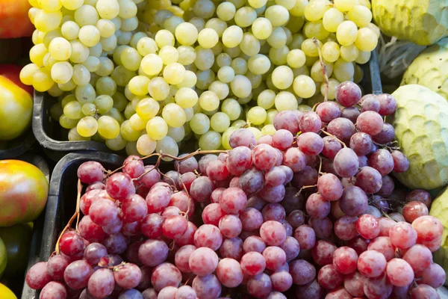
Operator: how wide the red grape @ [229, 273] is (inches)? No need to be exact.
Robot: 1
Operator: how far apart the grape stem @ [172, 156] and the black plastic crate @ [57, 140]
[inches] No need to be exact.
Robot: 6
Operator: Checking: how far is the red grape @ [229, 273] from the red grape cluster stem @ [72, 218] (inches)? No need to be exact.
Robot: 5
